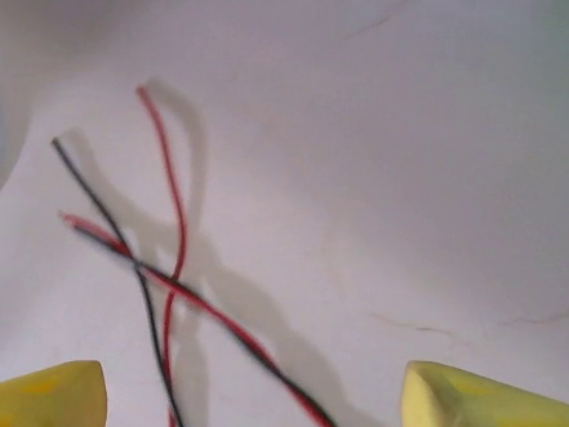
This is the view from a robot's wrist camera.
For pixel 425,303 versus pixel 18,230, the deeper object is pixel 18,230.
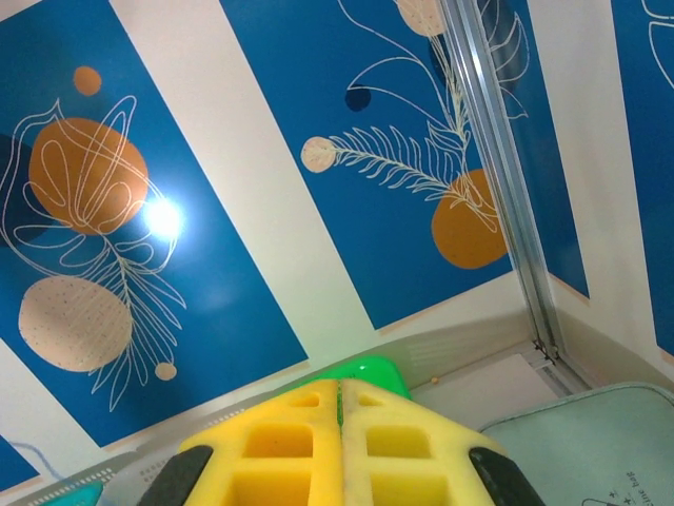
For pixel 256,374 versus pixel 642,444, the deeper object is pixel 256,374.
